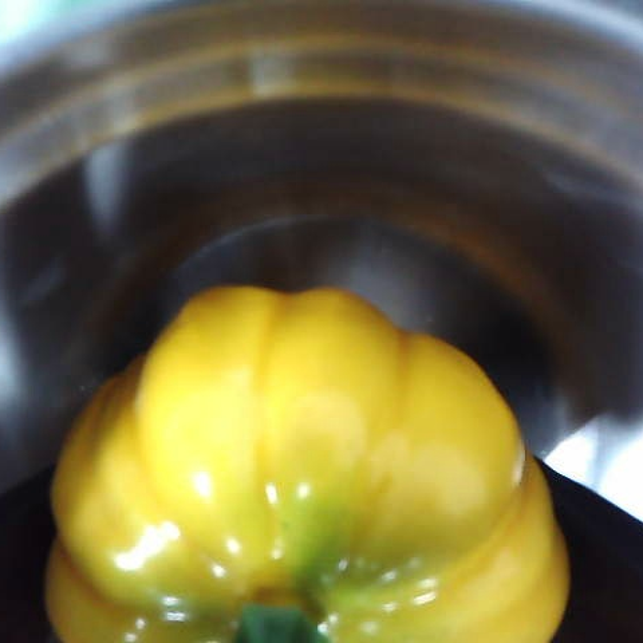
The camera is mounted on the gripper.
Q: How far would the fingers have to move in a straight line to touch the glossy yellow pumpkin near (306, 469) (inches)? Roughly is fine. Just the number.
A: 2
